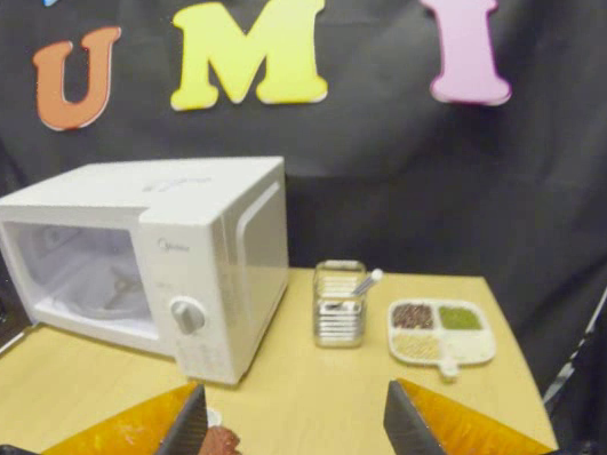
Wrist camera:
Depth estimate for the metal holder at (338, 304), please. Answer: 21.2 inches
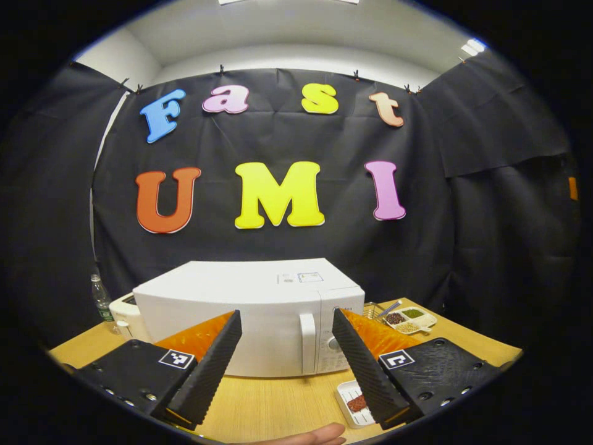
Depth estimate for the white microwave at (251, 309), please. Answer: 9.9 inches
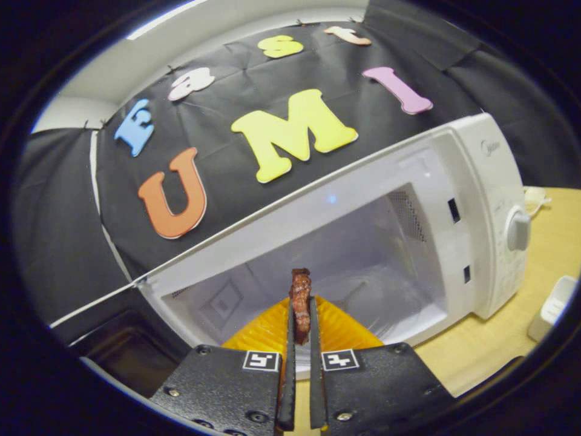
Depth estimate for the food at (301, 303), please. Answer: 4.8 inches
